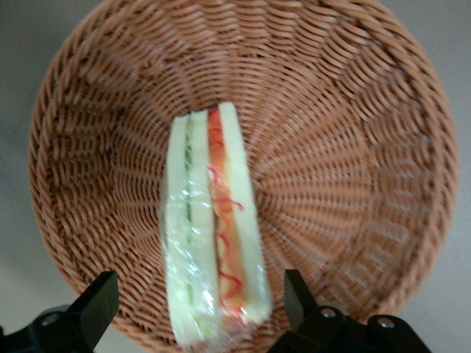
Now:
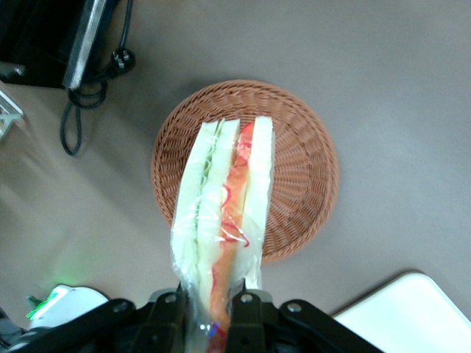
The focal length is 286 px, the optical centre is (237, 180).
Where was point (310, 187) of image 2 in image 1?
[370, 212]
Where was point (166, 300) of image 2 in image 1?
on the gripper
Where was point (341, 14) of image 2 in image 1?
out of view
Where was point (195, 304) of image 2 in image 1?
moved
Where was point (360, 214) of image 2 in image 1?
[461, 263]
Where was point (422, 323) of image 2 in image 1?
out of view
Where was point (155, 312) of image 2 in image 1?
on the gripper
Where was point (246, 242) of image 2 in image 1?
moved
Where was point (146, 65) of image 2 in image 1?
out of view
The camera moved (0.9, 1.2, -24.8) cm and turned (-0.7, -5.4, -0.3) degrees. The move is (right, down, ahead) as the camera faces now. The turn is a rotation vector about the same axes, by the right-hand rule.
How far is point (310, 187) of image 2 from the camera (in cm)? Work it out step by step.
Same point in image 1: (370, 212)
Lens distortion: small
With the camera's turn undone = (370, 212) rotated by (0.7, 5.4, 0.3) degrees = (404, 211)
Parallax in x = 404 - 310 = 94 px
Pixels from centre = 404 - 237 = 167 px
Depth = (focal length × move right - pixels from centre × move ahead) / parallax = (286 × 0.9 - 167 × (-24.8)) / 94 = (257.4 - (-4141.6)) / 94 = 4399 / 94 = 46.8 cm
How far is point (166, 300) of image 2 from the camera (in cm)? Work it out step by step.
Same point in image 1: it moves with the camera, so can't triangulate
Depth ≈ 11.5 cm
